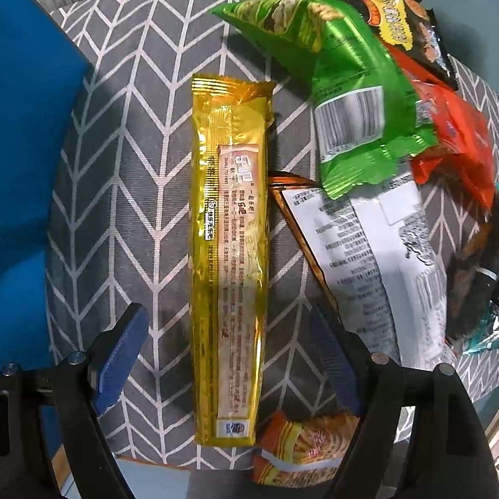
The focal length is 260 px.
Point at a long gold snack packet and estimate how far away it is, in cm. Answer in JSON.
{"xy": [229, 249], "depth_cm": 10.2}
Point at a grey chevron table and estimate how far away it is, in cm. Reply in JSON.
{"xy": [129, 133], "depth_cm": 12.6}
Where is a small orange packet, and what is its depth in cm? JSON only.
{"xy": [304, 450], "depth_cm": 10.9}
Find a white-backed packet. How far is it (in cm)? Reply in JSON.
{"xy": [375, 258], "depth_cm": 9.5}
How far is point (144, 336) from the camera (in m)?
0.10
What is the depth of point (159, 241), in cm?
13.1
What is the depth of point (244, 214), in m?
0.10
